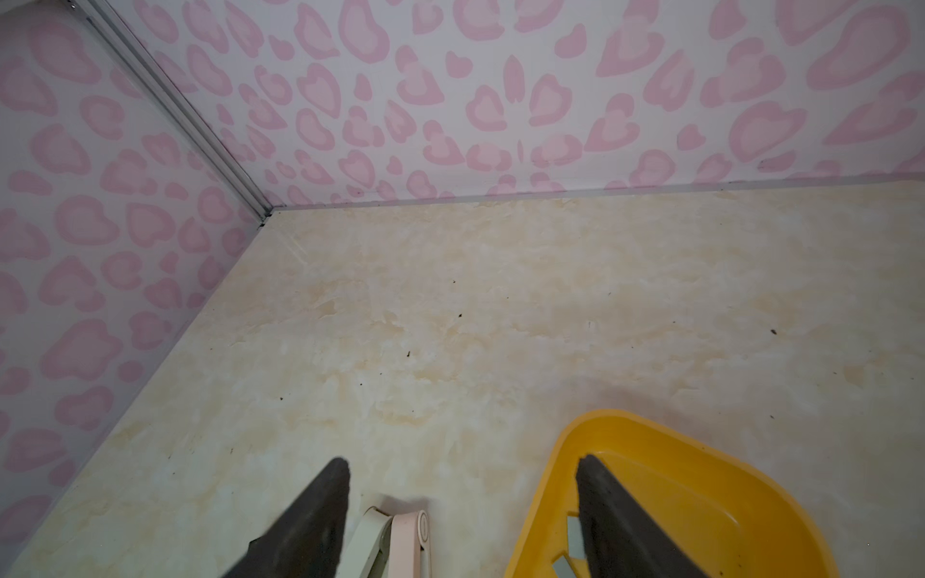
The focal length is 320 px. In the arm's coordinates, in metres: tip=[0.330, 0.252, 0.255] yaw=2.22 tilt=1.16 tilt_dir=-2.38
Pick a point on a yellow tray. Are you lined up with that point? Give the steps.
Yellow tray: pixel (727, 514)
Spot straight below the gripper: (524, 529)
Error right in the picture ≈ 0.154 m
Error up in the picture ≈ 0.009 m
Picture right, in the arm's axes = (cos(yaw), sin(yaw)) = (cos(2.22), sin(2.22)) = (-0.605, 0.797)
Picture up, in the arm's axes = (-sin(yaw), cos(yaw)) = (-0.797, -0.605)
Move = error right * picture right + error up * picture up = 0.154 * (-0.605, 0.797) + 0.009 * (-0.797, -0.605) = (-0.100, 0.117) m
Target = tip + move = (0.330, 0.252) + (-0.100, 0.117) = (0.230, 0.369) m
Length of the move = sqrt((-0.100)^2 + 0.117^2) = 0.154 m
Lined up (within 0.02 m)? 0.154 >= 0.02, so no
